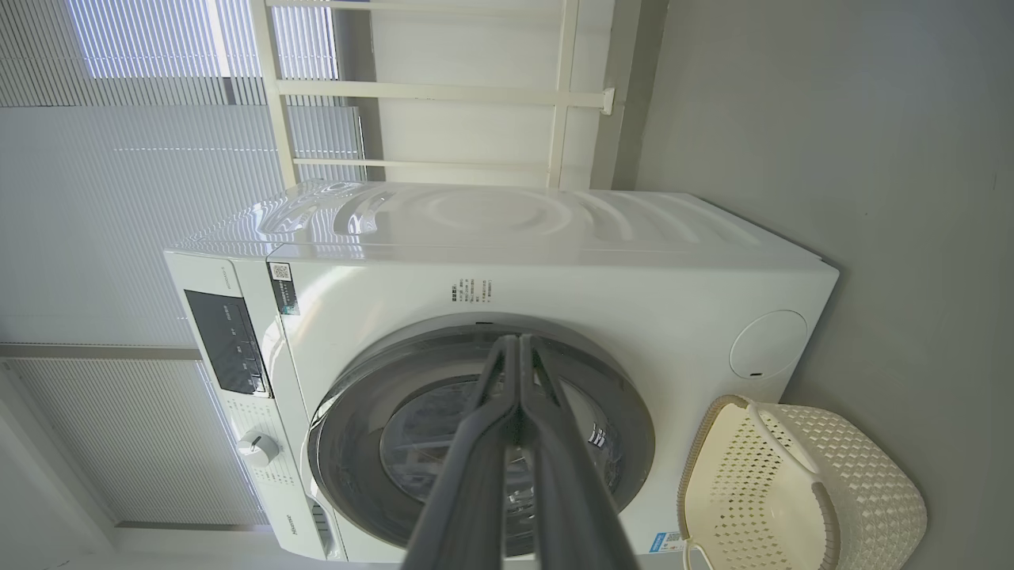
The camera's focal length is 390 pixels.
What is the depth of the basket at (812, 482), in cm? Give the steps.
Real size: about 29.5 cm
Edges: (680, 482), (912, 482)
Apparent size = 912 - 680 = 232 px
Depth = focal length * real size / apparent size = 390 * 29.5 / 232 = 49.6 cm
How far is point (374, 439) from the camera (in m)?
0.523
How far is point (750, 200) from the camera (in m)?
0.643
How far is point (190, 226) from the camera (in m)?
1.250
